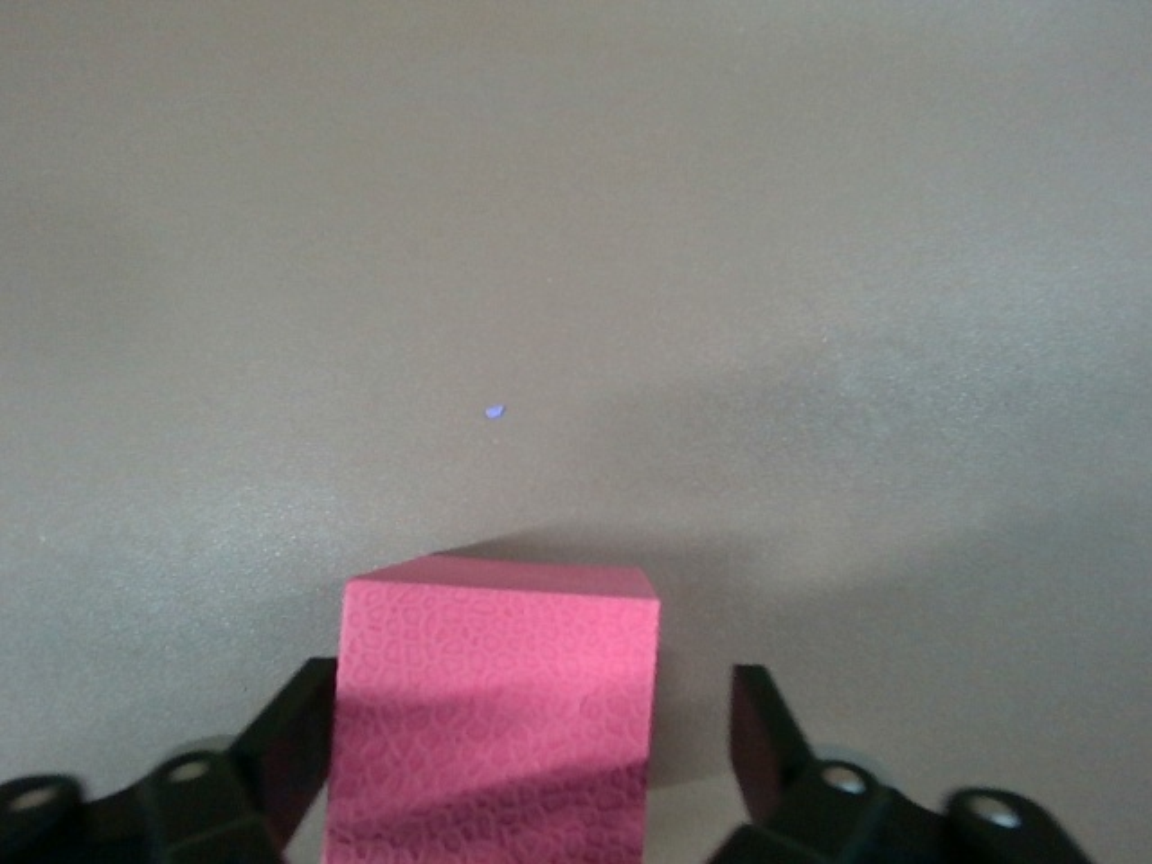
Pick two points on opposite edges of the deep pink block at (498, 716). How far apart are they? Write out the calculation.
Real size ≈ 5.8 cm
Edges: (336, 706), (649, 727)
Apparent size = √((649 - 336)² + (727 - 706)²) = 314 px
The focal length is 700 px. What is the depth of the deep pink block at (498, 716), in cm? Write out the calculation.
Distance from the camera = focal length · real size / apparent size = 700 · 5.8 / 314 = 12.9 cm
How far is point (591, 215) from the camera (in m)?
0.20
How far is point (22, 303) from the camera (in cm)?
19.6
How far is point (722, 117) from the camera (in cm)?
19.6
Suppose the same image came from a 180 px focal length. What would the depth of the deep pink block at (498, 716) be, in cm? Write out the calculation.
Distance from the camera = focal length · real size / apparent size = 180 · 5.8 / 314 = 3.3 cm
